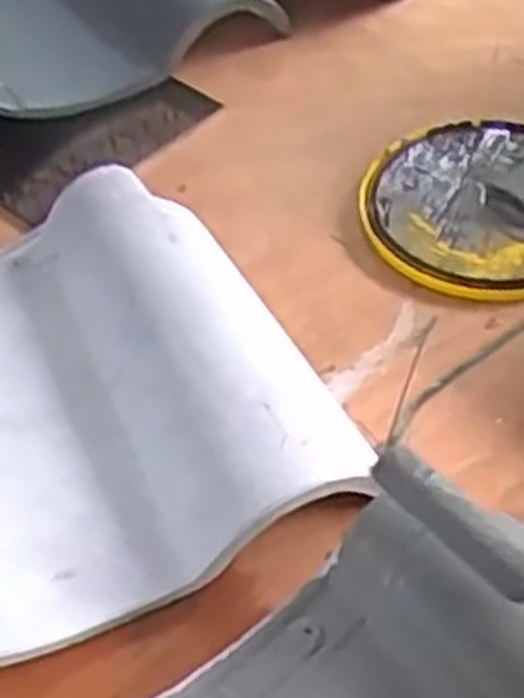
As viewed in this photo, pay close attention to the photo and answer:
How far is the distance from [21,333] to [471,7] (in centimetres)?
57.1

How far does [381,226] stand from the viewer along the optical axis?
31.43 inches

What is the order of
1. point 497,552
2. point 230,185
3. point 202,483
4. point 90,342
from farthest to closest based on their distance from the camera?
point 230,185 → point 90,342 → point 202,483 → point 497,552

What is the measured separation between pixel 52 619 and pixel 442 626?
217mm

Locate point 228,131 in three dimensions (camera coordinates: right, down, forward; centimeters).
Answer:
(-2.7, -17.9, 91.4)

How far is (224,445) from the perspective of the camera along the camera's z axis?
624 mm

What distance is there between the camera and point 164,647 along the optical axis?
58.6 cm

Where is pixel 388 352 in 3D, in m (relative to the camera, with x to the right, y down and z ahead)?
(0.088, 0.003, 0.732)

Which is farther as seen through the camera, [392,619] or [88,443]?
[88,443]

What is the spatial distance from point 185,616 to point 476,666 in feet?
0.559

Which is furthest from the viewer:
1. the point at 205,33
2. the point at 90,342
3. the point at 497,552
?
the point at 205,33

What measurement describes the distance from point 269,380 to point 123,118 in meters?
0.397

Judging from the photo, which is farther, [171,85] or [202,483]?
[171,85]

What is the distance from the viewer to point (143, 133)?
961mm

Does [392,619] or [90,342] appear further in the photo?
[90,342]

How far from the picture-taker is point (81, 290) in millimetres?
734

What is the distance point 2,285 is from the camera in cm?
77.3

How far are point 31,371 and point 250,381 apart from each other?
0.165 metres

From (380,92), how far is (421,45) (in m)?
0.090

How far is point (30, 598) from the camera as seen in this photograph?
591 millimetres

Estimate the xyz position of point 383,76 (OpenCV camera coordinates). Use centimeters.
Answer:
(10.7, -23.5, 95.4)

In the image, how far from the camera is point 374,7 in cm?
104.3

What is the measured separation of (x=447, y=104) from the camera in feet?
3.066
